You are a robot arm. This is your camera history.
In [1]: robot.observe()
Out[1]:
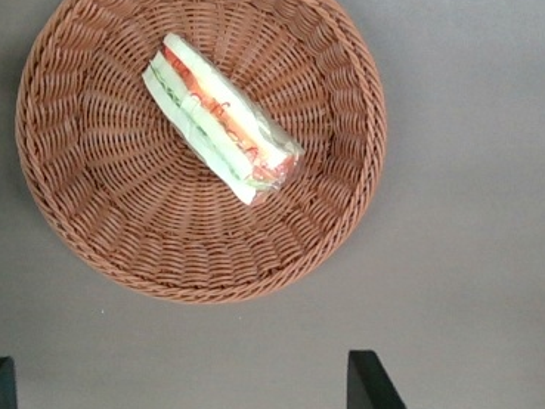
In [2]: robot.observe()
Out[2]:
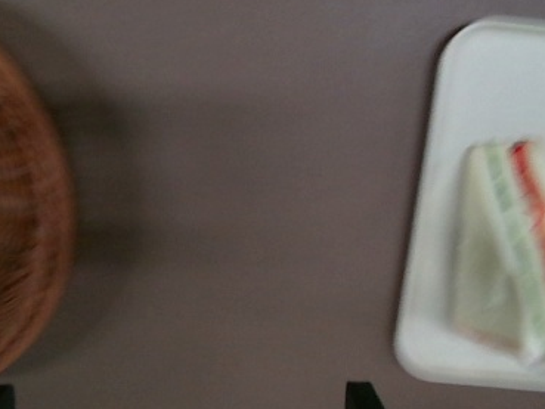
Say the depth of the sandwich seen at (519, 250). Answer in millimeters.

Approximately 419 millimeters.

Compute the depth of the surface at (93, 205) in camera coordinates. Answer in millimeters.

Estimated at 414 millimeters.

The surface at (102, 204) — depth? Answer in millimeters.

The camera is 414 millimeters from the surface at (102, 204).

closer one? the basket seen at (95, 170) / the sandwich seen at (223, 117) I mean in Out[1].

Pretty sure it's the sandwich.

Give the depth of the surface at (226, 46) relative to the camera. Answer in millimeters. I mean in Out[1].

Close to 462 millimeters.

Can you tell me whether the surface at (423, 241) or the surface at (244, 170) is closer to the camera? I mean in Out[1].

Should be the surface at (244, 170).

